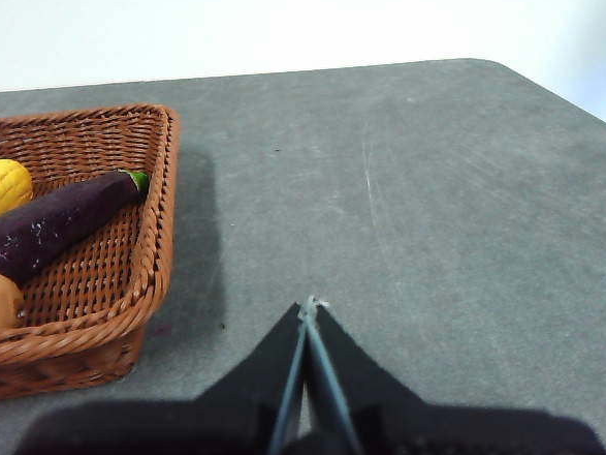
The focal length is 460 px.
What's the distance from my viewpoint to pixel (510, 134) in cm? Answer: 50.4
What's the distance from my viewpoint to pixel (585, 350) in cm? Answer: 26.4
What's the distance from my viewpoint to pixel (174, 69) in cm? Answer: 68.8
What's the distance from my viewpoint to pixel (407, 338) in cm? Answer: 27.4
